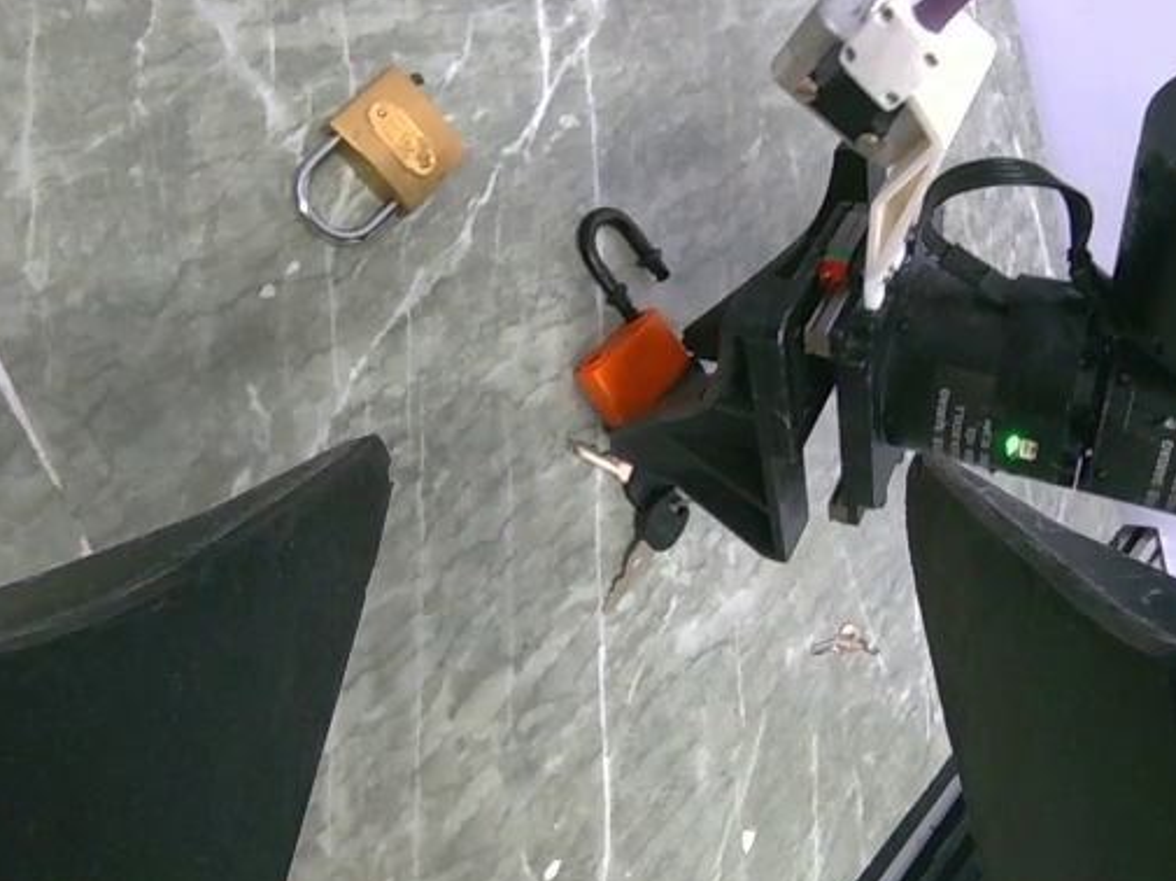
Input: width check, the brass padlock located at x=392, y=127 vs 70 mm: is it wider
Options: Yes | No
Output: No
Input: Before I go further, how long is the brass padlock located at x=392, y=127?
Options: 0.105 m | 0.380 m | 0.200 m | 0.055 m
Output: 0.055 m
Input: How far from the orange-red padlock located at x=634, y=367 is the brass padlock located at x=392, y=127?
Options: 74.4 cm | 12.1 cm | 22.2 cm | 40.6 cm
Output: 12.1 cm
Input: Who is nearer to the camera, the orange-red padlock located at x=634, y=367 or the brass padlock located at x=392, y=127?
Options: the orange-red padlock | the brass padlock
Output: the brass padlock
